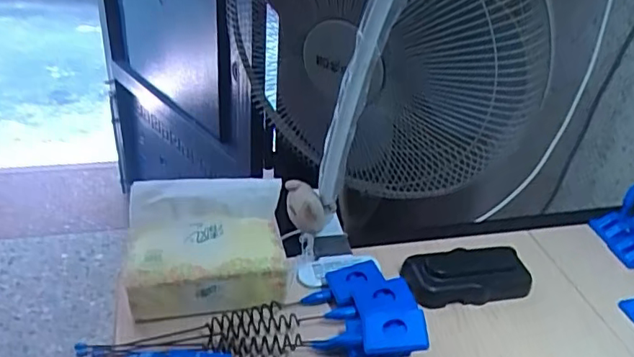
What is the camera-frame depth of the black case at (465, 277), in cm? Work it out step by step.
Edge pixels: (407, 281), (529, 272)
True size across the view ≈ 10.7 cm
Apparent size = sqrt((529 - 407)^2 + (281 - 272)^2) = 122 px
Focal length ≈ 570 px
Distance from the camera = focal length * true size / apparent size = 570 * 10.7 / 122 = 50.0 cm
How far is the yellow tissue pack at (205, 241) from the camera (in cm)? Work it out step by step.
Edge pixels: (125, 259), (287, 260)
True size across the view ≈ 13.0 cm
Apparent size = sqrt((287 - 125)^2 + (260 - 259)^2) = 162 px
Distance from the camera = focal length * true size / apparent size = 570 * 13.0 / 162 = 45.7 cm
